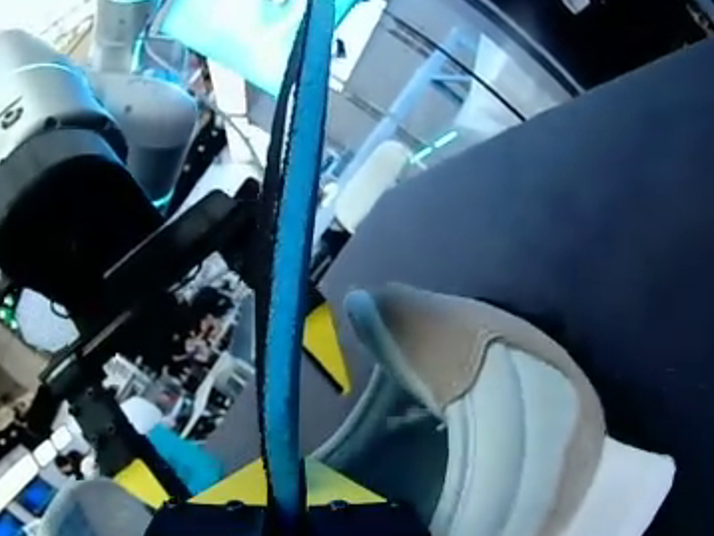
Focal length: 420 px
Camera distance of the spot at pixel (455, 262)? 0.402 metres.
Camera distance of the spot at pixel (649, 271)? 0.177 metres.
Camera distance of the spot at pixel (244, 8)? 1.398 metres.
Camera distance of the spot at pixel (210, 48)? 1.479 metres.
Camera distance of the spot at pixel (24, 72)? 0.186 metres.
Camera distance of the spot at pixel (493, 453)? 0.092 metres.
